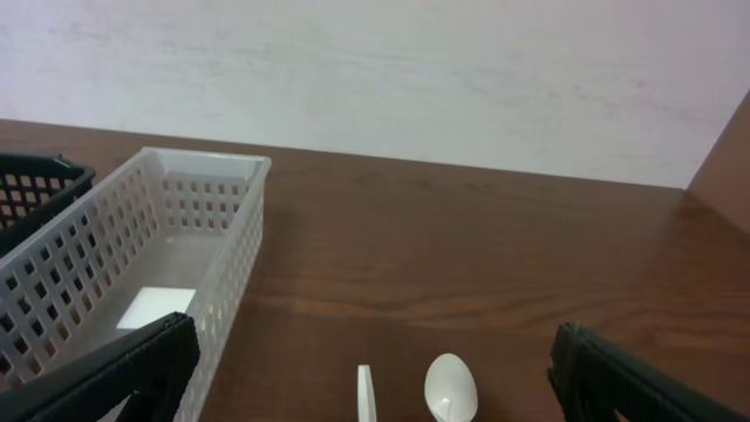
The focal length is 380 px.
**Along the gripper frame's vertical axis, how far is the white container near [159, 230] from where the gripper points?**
down by 108 mm

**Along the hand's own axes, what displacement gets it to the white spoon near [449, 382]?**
right by 56 mm, down by 157 mm and forward by 127 mm

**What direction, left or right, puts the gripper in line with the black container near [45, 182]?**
left

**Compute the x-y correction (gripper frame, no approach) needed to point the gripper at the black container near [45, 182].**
left by 282 mm and down by 42 mm

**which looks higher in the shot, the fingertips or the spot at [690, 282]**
the spot at [690, 282]

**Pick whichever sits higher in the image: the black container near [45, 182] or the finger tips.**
the black container near [45, 182]

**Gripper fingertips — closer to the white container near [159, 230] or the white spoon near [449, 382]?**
white spoon

